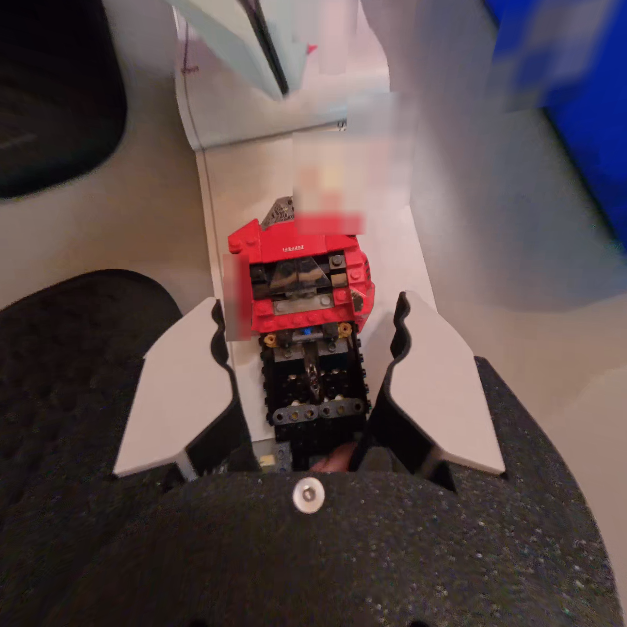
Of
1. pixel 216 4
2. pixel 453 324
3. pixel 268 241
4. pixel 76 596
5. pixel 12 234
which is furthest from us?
pixel 12 234

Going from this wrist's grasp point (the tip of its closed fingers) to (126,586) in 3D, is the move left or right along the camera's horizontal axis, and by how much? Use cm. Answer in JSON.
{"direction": "left", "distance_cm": 2.7}

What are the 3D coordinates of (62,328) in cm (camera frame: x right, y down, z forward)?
(-14.0, 0.8, 14.7)

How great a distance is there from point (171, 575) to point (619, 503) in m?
0.207

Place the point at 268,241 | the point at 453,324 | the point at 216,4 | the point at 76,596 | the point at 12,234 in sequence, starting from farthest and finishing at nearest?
the point at 12,234, the point at 453,324, the point at 268,241, the point at 216,4, the point at 76,596

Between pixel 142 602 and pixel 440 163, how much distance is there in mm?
213

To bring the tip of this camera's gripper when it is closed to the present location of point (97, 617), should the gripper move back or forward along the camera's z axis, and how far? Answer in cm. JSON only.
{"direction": "back", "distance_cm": 10.7}

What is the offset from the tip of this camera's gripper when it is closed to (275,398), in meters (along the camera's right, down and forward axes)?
(-0.020, 0.057, 0.003)

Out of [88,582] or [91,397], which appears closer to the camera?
[88,582]

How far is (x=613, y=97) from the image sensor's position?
0.126 meters

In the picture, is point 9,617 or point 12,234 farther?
point 12,234

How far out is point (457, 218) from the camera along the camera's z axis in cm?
16.0

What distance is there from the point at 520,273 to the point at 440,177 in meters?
0.075

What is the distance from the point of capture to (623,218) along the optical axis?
0.140 meters

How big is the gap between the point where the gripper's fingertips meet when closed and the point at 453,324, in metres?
0.084

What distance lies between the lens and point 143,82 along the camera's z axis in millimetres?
188

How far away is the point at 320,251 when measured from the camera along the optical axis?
127 mm

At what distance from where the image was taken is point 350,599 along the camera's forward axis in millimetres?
38

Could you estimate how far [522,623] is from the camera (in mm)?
36

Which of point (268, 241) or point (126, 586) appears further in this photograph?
point (268, 241)

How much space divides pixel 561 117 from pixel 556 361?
0.142 metres

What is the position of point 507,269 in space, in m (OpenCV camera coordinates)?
(0.113, -0.025, 0.153)

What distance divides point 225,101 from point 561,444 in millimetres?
274

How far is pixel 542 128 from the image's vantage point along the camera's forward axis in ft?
0.537

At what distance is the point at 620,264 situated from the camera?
14.9 centimetres

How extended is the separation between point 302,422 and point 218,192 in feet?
0.496

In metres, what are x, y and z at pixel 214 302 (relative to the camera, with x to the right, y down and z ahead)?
(-0.043, -0.005, 0.115)
